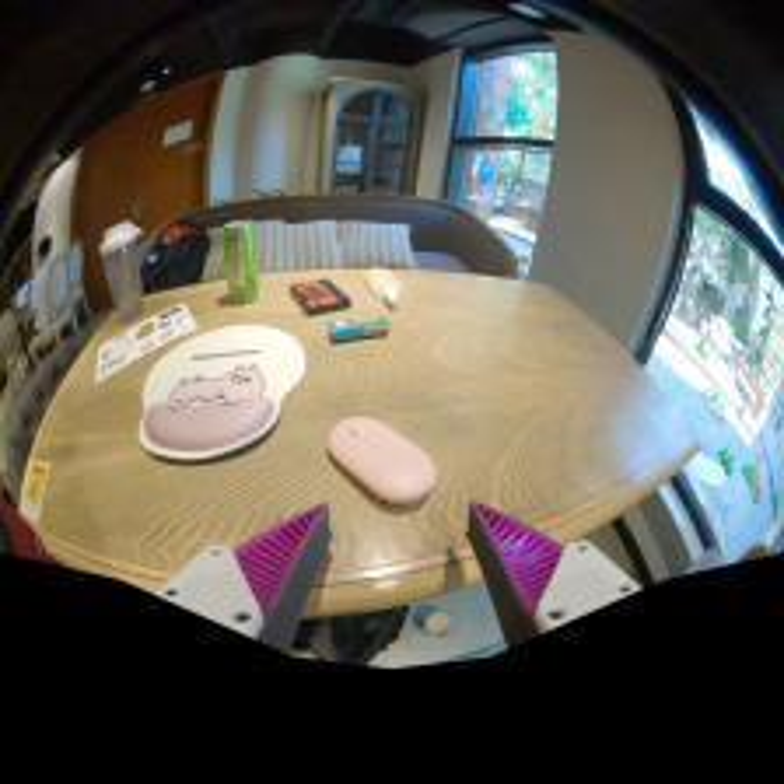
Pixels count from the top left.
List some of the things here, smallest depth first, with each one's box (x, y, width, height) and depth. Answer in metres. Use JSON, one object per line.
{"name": "white plastic object", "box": [536, 539, 104, 91], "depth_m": 0.070}
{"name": "white plastic object", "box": [154, 546, 108, 91], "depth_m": 0.070}
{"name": "pink computer mouse", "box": [329, 416, 105, 88], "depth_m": 0.247}
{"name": "mouse pad with wrist rest", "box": [140, 326, 164, 136], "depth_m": 0.308}
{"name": "green bottle", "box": [224, 220, 35, 84], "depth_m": 0.412}
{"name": "black and orange box", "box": [290, 280, 60, 35], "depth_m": 0.491}
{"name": "white plastic object", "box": [368, 270, 34, 38], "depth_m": 0.543}
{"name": "white plastic object", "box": [420, 609, 35, 28], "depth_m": 0.610}
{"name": "black backpack", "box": [140, 231, 70, 63], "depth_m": 1.008}
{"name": "striped cushion", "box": [259, 220, 84, 53], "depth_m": 1.118}
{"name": "striped cushion", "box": [203, 228, 25, 56], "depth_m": 1.127}
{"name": "striped cushion", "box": [340, 220, 76, 50], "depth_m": 1.205}

